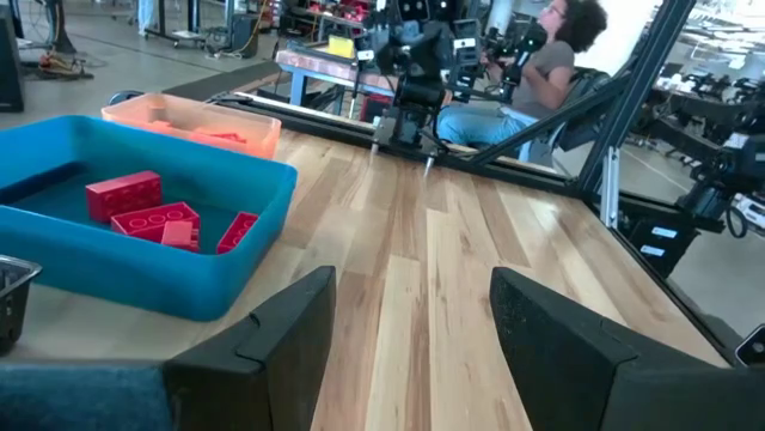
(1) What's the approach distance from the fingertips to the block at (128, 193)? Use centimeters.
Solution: Around 26.2 centimeters forward.
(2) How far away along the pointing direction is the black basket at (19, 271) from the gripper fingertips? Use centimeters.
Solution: 10.8 centimeters along the approach axis.
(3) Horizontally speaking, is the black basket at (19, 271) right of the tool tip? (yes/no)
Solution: No.
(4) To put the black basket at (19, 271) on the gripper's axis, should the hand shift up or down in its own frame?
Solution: Shift down.
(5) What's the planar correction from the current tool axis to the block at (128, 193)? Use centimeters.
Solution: It's 26.1 centimeters to the left and 4.8 centimeters down.
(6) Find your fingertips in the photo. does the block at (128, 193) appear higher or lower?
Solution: In the photo, the block at (128, 193) appears higher than the fingertips.
